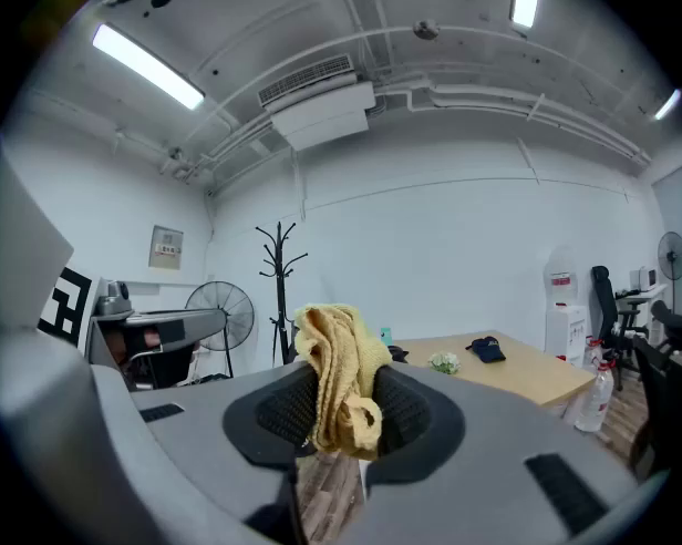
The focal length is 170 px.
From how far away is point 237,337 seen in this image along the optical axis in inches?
70.52

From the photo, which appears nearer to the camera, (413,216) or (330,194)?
(413,216)

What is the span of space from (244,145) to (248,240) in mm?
1302

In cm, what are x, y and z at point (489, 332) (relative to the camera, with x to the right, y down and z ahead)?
(130.0, 52.3, 112.8)

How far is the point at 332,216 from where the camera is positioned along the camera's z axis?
5.824 feet

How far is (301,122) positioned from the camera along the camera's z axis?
1434 millimetres

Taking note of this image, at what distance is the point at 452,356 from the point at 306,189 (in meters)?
2.125

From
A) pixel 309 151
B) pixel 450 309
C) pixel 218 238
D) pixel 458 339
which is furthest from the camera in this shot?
pixel 218 238

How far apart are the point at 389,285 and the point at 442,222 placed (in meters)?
0.806

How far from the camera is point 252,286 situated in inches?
78.32

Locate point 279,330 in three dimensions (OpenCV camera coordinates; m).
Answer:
(-0.425, 0.400, 1.089)

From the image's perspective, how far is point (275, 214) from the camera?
6.610ft

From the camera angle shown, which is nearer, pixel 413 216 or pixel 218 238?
pixel 413 216

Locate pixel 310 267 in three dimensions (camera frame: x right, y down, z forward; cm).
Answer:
(-32.5, -5.3, 178.1)

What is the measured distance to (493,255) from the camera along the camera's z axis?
1.263 metres

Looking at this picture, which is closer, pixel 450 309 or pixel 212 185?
pixel 450 309

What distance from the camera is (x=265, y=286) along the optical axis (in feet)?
6.333

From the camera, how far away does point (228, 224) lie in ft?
7.465

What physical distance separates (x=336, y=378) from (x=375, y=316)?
4.990 feet

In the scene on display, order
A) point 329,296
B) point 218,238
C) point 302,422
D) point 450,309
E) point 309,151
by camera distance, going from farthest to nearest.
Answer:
point 218,238 → point 309,151 → point 329,296 → point 450,309 → point 302,422

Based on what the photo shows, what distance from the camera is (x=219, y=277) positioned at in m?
2.201

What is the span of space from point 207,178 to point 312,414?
11.098 ft

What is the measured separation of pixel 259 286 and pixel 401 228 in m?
1.741
